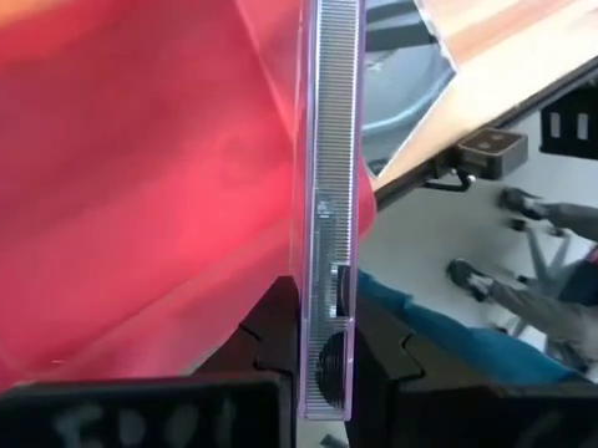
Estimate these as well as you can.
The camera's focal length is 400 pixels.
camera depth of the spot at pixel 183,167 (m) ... 0.263
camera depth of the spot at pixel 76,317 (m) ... 0.250
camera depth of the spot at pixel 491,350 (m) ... 0.848
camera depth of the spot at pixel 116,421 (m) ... 0.034
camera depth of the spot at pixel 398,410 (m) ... 0.064
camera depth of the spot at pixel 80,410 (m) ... 0.034
